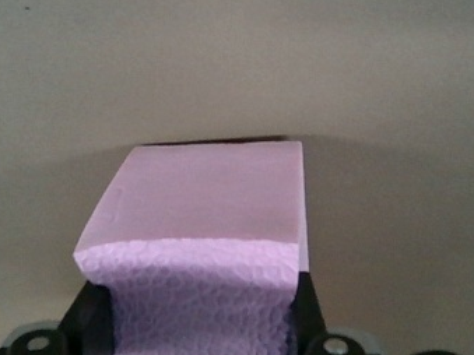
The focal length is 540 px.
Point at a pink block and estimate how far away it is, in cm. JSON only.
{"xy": [195, 232], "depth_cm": 13.6}
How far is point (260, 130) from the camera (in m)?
0.193
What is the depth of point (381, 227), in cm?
20.7
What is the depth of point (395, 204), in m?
0.204
